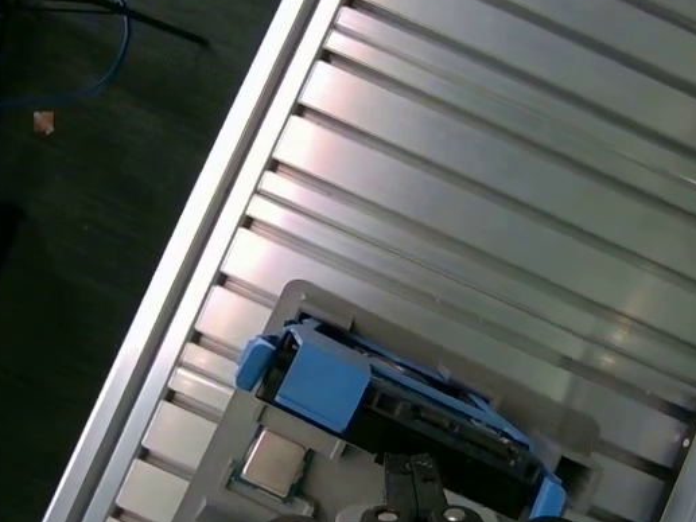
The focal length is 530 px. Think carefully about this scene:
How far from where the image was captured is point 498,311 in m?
0.329

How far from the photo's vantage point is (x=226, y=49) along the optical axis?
118.3 centimetres

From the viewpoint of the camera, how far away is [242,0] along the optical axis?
1188mm

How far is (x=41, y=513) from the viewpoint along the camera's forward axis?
1.160m

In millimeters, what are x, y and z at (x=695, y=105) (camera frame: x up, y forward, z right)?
(101, 330, 225)

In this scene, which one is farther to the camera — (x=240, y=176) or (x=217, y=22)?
(x=217, y=22)

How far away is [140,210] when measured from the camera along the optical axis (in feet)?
3.840

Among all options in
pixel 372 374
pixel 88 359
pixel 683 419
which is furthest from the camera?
pixel 88 359

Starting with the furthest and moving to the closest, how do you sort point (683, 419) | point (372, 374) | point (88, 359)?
point (88, 359) > point (683, 419) > point (372, 374)

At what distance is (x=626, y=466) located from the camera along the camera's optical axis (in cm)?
32.3

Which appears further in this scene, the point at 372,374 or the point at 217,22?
the point at 217,22

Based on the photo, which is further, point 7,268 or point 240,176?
point 7,268

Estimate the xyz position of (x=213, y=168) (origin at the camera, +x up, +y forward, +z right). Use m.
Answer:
(0.058, 0.341, -0.084)

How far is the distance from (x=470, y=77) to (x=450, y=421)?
0.779 feet

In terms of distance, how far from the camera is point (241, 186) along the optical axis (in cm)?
34.0

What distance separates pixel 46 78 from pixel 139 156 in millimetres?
271

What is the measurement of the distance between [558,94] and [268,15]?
100.3 centimetres

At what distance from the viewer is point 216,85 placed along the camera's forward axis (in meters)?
1.179

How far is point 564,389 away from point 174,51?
3.740 feet

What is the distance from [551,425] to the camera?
1.048 ft

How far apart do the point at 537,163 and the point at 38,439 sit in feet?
4.009

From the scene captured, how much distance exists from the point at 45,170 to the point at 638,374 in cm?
123.0

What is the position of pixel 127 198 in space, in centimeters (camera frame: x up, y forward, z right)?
(13.5, 117.3, -47.5)
